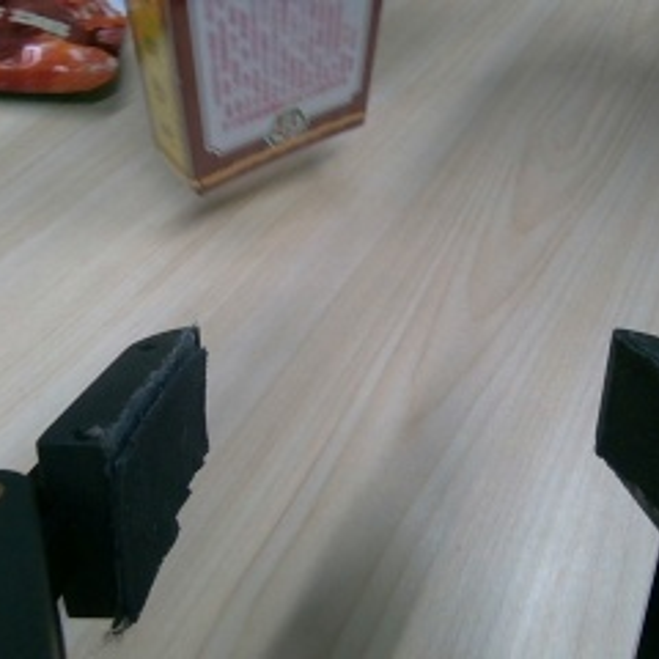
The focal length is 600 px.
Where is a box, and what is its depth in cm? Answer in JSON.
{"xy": [256, 64], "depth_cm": 14.9}
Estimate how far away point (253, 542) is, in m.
0.133
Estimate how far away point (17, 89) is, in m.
0.191
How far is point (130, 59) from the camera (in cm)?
21.7
